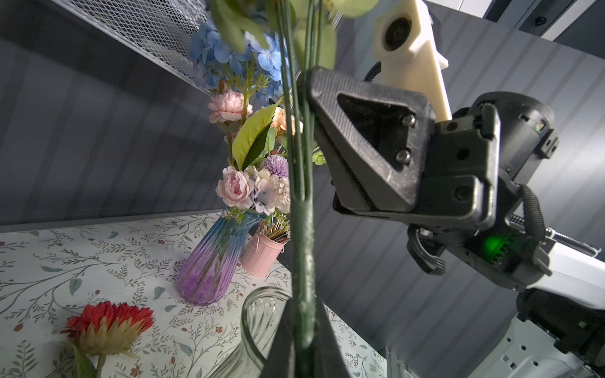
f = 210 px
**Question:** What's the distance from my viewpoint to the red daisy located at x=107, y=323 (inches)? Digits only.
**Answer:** 10.5

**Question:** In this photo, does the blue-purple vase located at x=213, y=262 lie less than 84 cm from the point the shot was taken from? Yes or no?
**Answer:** Yes.

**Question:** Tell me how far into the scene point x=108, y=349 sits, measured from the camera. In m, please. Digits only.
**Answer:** 0.269

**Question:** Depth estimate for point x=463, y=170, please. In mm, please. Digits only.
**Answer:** 117

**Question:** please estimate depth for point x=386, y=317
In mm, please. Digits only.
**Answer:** 683

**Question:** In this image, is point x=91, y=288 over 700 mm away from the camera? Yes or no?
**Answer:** No.

